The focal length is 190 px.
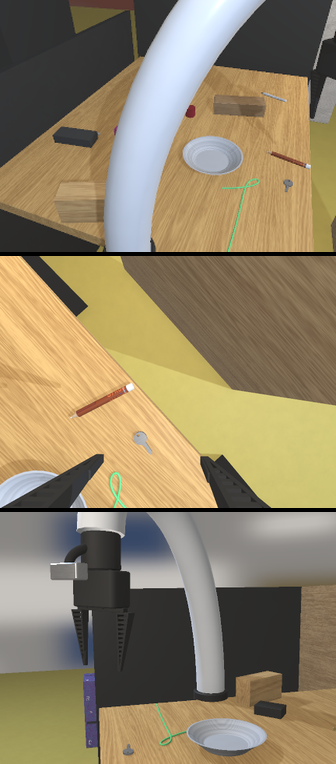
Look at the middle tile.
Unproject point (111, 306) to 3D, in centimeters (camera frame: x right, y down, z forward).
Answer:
(-30.5, -41.0, 103.4)

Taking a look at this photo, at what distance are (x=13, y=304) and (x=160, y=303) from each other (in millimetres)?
765

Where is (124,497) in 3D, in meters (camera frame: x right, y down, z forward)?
(-0.065, 0.172, 0.290)

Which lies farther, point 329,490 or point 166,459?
point 329,490

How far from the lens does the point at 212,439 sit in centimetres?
107.4

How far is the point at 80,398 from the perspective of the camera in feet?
0.93

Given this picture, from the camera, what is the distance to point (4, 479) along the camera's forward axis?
0.28 m

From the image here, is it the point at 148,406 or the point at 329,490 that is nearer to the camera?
the point at 148,406

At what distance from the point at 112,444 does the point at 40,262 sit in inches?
26.72

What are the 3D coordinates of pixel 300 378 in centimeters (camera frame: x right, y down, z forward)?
(32.5, -0.8, 48.2)

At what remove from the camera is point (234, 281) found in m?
0.41

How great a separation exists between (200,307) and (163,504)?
0.56 metres

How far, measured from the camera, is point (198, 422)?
3.505 feet

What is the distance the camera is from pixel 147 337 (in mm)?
1046

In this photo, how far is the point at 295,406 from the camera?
1092mm

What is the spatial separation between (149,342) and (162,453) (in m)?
0.83

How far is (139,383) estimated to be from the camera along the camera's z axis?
1049mm

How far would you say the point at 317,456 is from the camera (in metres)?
1.10

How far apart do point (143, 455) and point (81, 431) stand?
9.9 cm

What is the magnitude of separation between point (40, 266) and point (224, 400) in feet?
3.24
